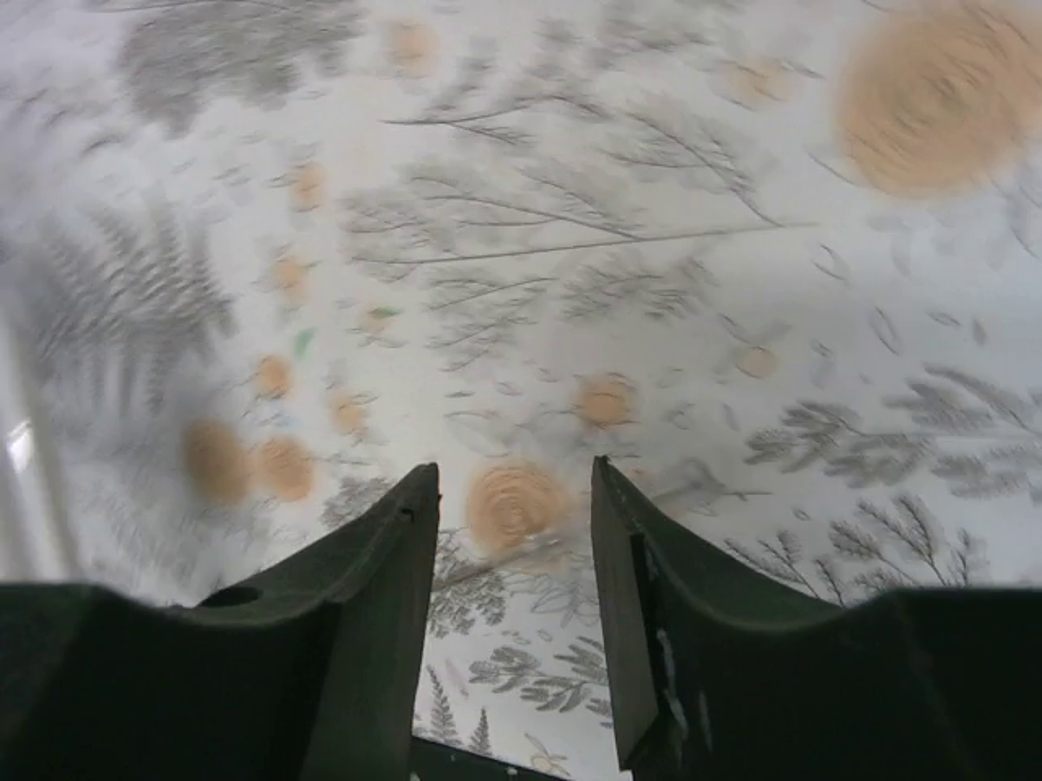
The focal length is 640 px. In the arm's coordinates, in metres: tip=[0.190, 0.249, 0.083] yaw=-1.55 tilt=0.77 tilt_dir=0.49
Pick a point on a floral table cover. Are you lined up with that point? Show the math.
Floral table cover: pixel (328, 244)
Where the gripper would land, going straight down: (601, 419)
Gap right in the picture: about -0.105 m
Gap up in the picture: about 0.056 m
Picture right, in the arm's axes = (cos(yaw), sin(yaw)) = (cos(-1.55), sin(-1.55)) = (0.021, -1.000)
Picture up, in the arm's axes = (-sin(yaw), cos(yaw)) = (1.000, 0.021)
Move = gap right * picture right + gap up * picture up = -0.105 * (0.021, -1.000) + 0.056 * (1.000, 0.021) = (0.054, 0.106) m
Target = tip + move = (0.190, 0.249) + (0.054, 0.106) = (0.244, 0.355) m
Distance to move = sqrt(0.054^2 + 0.106^2) = 0.119 m
Lined up (within 0.02 m)? 0.119 >= 0.02, so no
